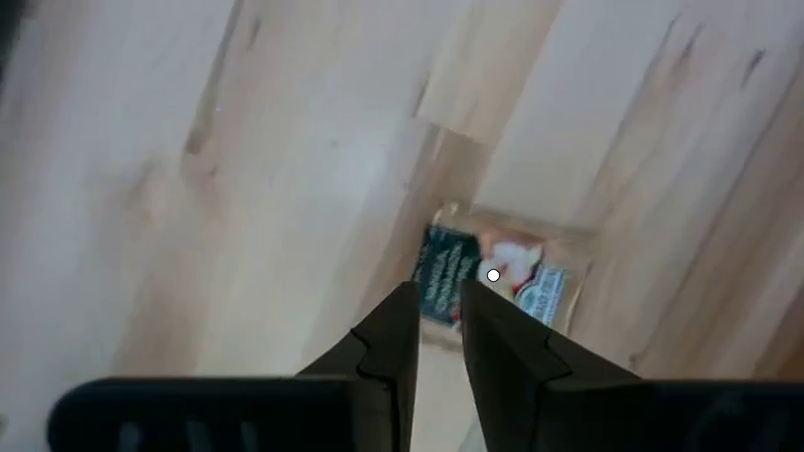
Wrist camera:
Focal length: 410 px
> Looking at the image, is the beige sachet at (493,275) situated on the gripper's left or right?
right
